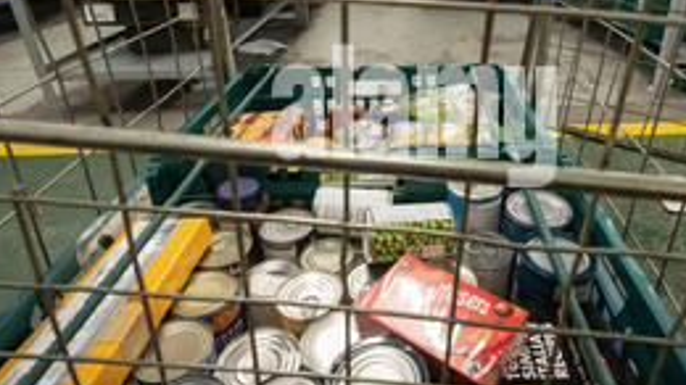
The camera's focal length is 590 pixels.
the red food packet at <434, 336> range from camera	43.7 cm
